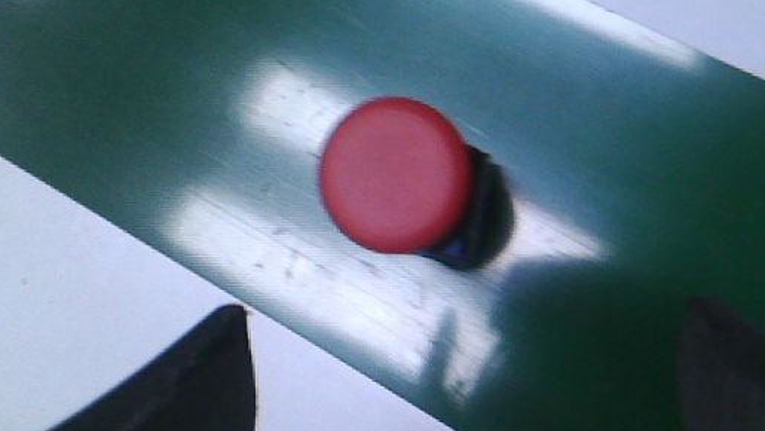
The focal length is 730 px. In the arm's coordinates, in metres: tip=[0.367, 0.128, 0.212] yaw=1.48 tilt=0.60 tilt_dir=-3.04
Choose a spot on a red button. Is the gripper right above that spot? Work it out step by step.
Red button: pixel (395, 164)
Going straight down, the gripper lands at: (529, 342)
Offset right in the image ≈ -0.022 m
Offset up in the image ≈ 0.039 m
Image right, in the arm's axes = (cos(yaw), sin(yaw)) = (cos(1.48), sin(1.48)) = (0.091, 0.996)
Image up, in the arm's axes = (-sin(yaw), cos(yaw)) = (-0.996, 0.091)
Move = offset right × image right + offset up × image up = -0.022 × (0.091, 0.996) + 0.039 × (-0.996, 0.091) = (-0.041, -0.018) m
Goal = tip + move = (0.367, 0.128) + (-0.041, -0.018) = (0.326, 0.110) m
Distance to move = √((-0.041)² + (-0.018)²) = 0.045 m
Lined up (within 0.02 m)? 0.045 ≥ 0.02, so no
